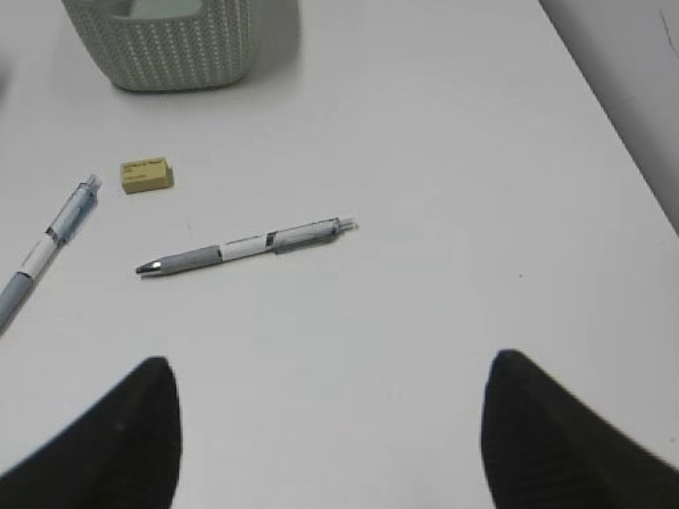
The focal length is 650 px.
Q: Which way, left or right, should you tell someone standing behind the camera and facing the same way to turn so the pen near column 60, row 232 is straight ahead?
[A] right [B] left
A: [B]
Q: Before grasping, the arm should get the eraser near column 147, row 174 into the image centre. Should the camera yaw left or right?
[A] right [B] left
A: [B]
